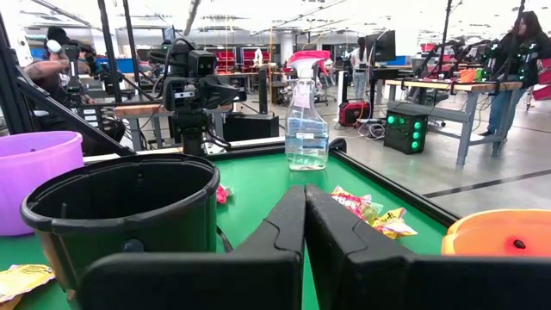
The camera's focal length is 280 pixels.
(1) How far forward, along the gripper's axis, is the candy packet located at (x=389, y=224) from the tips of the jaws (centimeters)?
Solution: 23.8 cm
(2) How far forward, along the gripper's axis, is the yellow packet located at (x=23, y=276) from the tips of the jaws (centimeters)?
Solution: 16.0 cm
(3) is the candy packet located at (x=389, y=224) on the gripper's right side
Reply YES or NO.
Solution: YES
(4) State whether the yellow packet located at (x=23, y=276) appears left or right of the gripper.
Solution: left
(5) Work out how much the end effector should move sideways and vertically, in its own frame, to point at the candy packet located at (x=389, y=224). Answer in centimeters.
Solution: right 15.0 cm / down 17.6 cm
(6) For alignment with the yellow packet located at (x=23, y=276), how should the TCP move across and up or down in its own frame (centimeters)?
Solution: left 30.7 cm / down 19.6 cm
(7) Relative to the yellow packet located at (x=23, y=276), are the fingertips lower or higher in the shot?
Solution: higher
